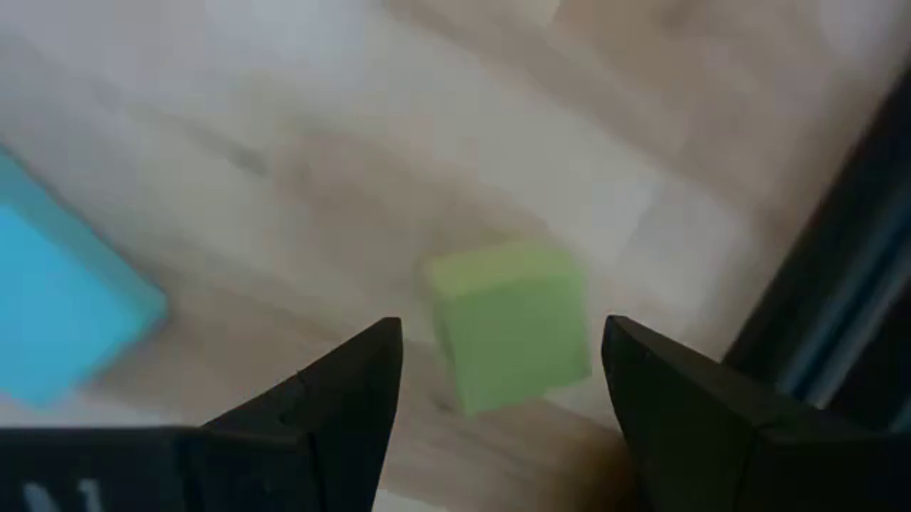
Sideways adjustment for the light blue bar at pixel <64, 297> (cm)?
8.3 left
Is the gap between the fingertips and the dark frame rail at pixel <841, 307> smaller than 5 cm?
no
As the gripper's camera sees it, which way, up or down, to aim at the light blue bar at pixel <64, 297>?
up
In its own camera frame, must the tool tip rise or drop to point straight at the lime green cube at pixel <508, 326>?
up
